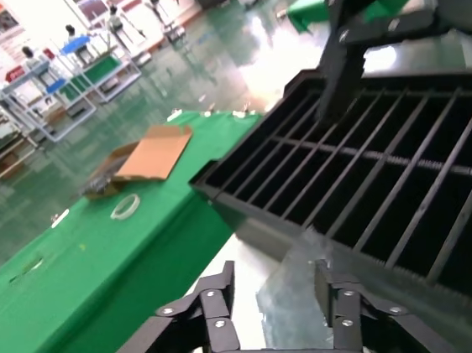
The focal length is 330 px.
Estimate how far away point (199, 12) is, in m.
7.73
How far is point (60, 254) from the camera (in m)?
0.97
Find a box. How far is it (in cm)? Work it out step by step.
Position in the image: (151, 158)
Edge pixels: (88, 197), (191, 131)
Span in the image = sqrt((191 - 88)^2 + (197 - 131)^2) = 122 px
True span: about 42.7 cm
Distance from the camera = focal length * true span / span in the image = 330 * 42.7 / 122 = 115.5 cm
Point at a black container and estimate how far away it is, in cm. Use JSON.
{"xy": [418, 185], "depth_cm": 39.4}
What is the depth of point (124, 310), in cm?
78.3
